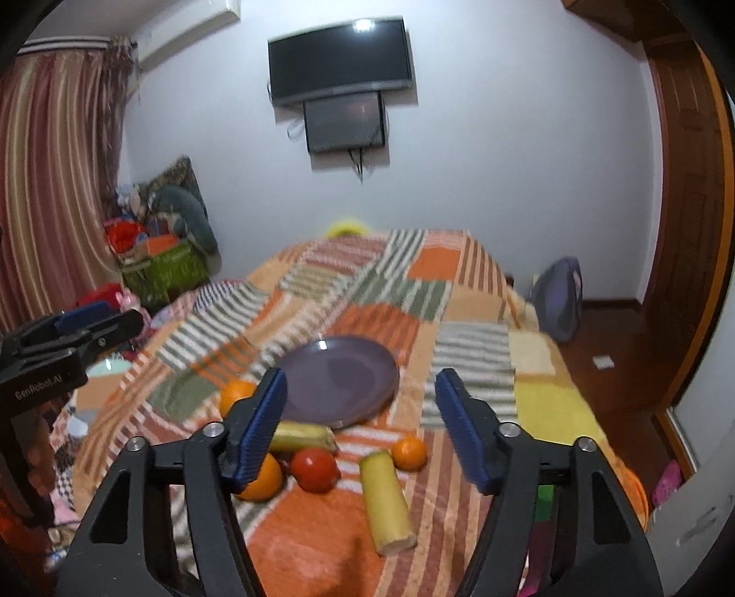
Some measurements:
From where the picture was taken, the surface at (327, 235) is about 1531 millimetres away.
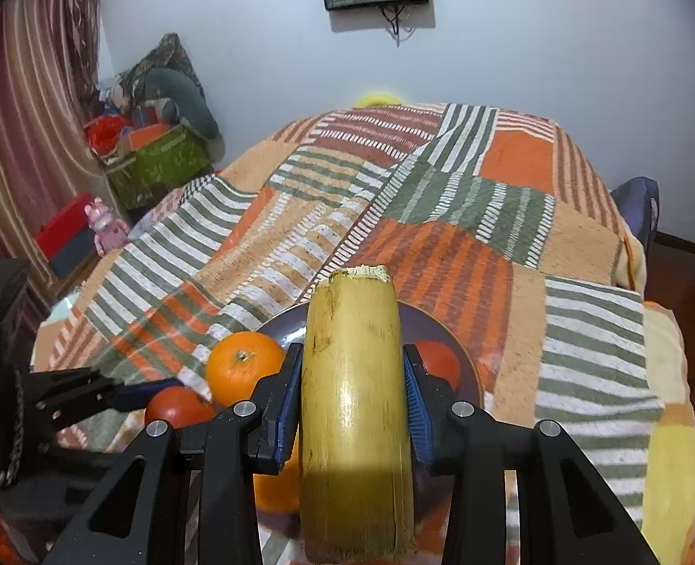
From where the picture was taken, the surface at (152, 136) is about 1075 millimetres away.
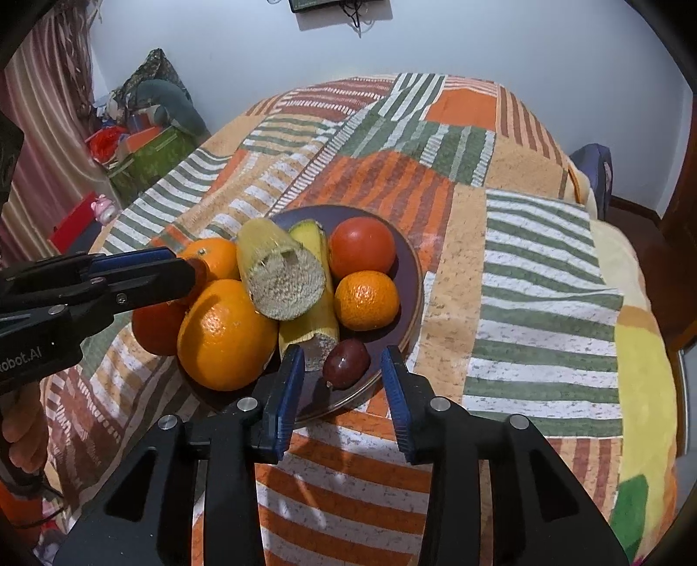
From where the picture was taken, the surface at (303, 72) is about 952 millimetres away.
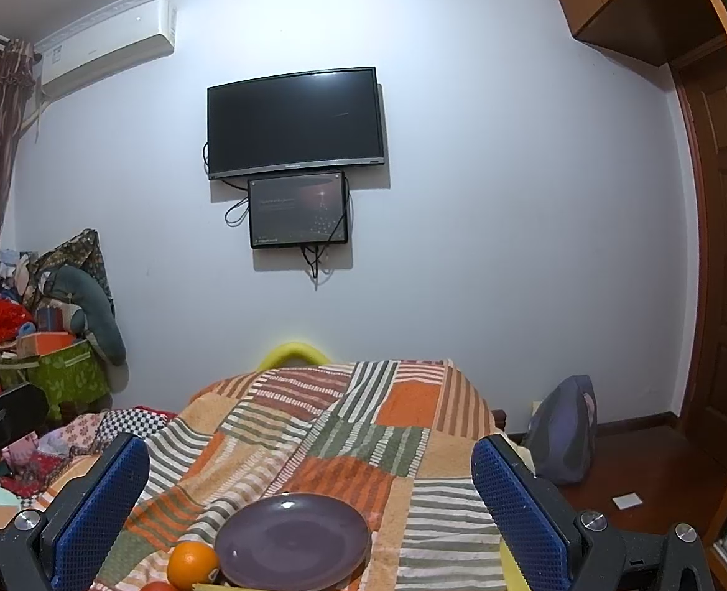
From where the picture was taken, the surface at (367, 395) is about 816 millimetres away.
